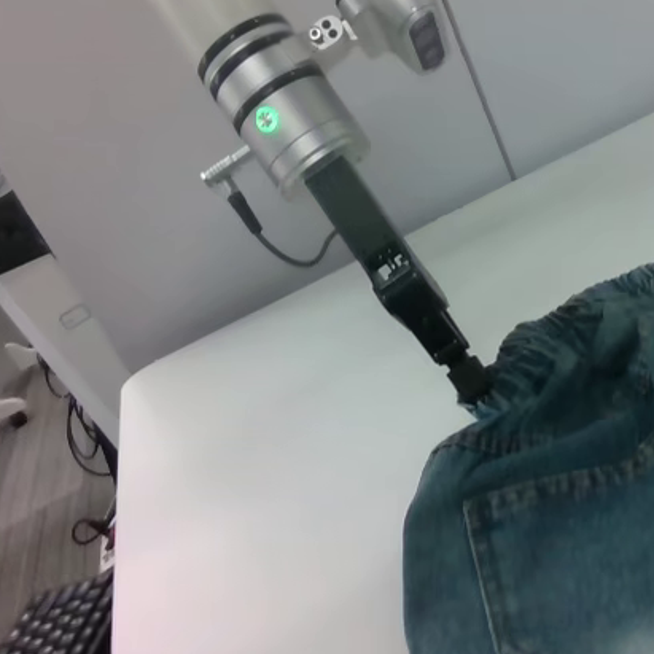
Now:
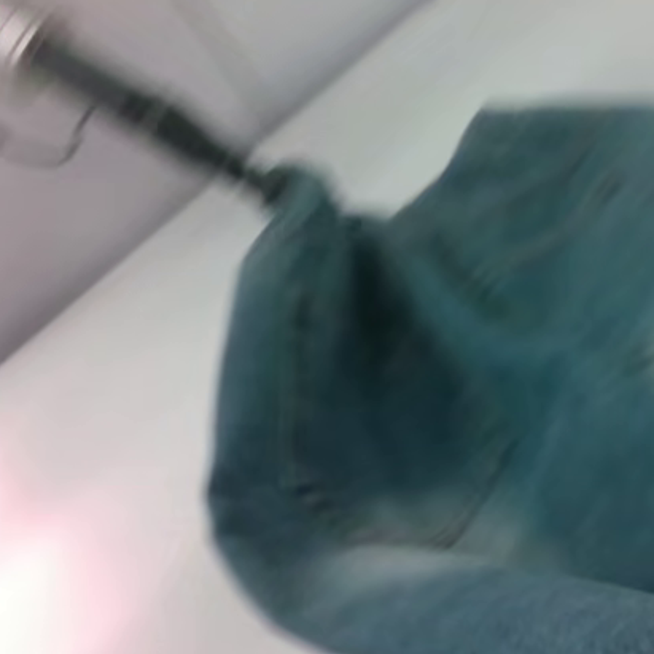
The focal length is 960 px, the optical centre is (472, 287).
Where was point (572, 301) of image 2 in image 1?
out of view
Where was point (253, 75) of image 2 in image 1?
[505, 131]
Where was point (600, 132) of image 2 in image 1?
out of view
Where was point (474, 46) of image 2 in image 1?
out of view
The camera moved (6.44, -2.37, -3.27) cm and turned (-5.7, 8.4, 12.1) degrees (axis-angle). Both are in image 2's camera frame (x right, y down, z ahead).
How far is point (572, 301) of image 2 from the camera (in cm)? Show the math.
Same point in image 1: out of view, so can't triangulate
Depth ≈ 48.2 cm
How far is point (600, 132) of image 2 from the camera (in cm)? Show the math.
Same point in image 1: out of view, so can't triangulate
Depth ≈ 57.4 cm
